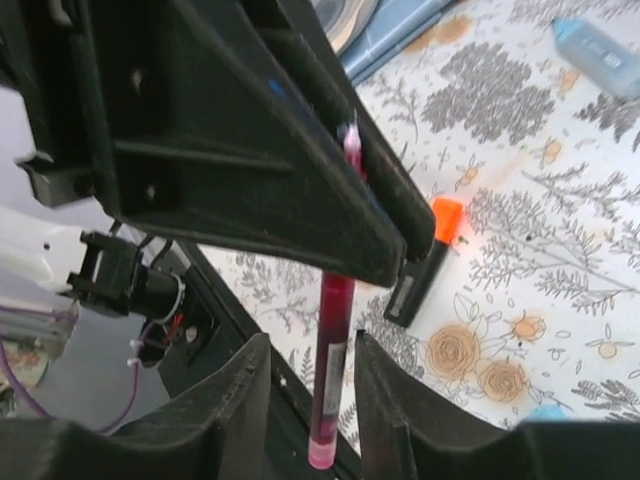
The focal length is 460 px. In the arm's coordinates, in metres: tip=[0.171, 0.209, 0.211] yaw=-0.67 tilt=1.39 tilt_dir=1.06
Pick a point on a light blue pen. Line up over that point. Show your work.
Light blue pen: pixel (622, 74)
Where the gripper would land: (520, 419)
Gap right in the image ≈ 0.113 m
Gap up in the image ≈ 0.207 m
Image right, in the arm's axes = (cos(yaw), sin(yaw)) = (cos(-0.67), sin(-0.67)) = (0.784, -0.621)
Image up, in the arm's axes = (-sin(yaw), cos(yaw)) = (0.621, 0.784)
Move = gap right * image right + gap up * image up = 0.113 * (0.784, -0.621) + 0.207 * (0.621, 0.784) = (0.217, 0.092) m
Goal = tip + move = (0.171, 0.209) + (0.217, 0.092) = (0.388, 0.301) m
Distance to move = sqrt(0.217^2 + 0.092^2) = 0.236 m
Lined up before moving (within 0.02 m)? 0.236 >= 0.02, so no
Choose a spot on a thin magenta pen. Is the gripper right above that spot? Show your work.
Thin magenta pen: pixel (336, 295)
Where the gripper would land: (520, 419)
Gap right in the image ≈ 0.022 m (measured in the arm's xy plane; from this camera angle, the point appears left of the landing spot)
Gap up in the image ≈ 0.005 m
Image right, in the arm's axes = (cos(yaw), sin(yaw)) = (cos(-0.67), sin(-0.67)) = (0.784, -0.621)
Image up, in the arm's axes = (-sin(yaw), cos(yaw)) = (0.621, 0.784)
Move = gap right * image right + gap up * image up = 0.022 * (0.784, -0.621) + 0.005 * (0.621, 0.784) = (0.020, -0.010) m
Goal = tip + move = (0.171, 0.209) + (0.020, -0.010) = (0.191, 0.199) m
Distance to move = sqrt(0.020^2 + (-0.010)^2) = 0.022 m
Lined up (within 0.02 m)? 0.022 >= 0.02, so no
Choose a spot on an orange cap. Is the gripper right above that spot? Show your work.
Orange cap: pixel (447, 211)
Where the gripper would land: (520, 419)
Gap right in the image ≈ -0.019 m
Gap up in the image ≈ 0.156 m
Image right, in the arm's axes = (cos(yaw), sin(yaw)) = (cos(-0.67), sin(-0.67)) = (0.784, -0.621)
Image up, in the arm's axes = (-sin(yaw), cos(yaw)) = (0.621, 0.784)
Move = gap right * image right + gap up * image up = -0.019 * (0.784, -0.621) + 0.156 * (0.621, 0.784) = (0.082, 0.134) m
Goal = tip + move = (0.171, 0.209) + (0.082, 0.134) = (0.253, 0.343) m
Distance to move = sqrt(0.082^2 + 0.134^2) = 0.157 m
Lined up (within 0.02 m)? 0.157 >= 0.02, so no
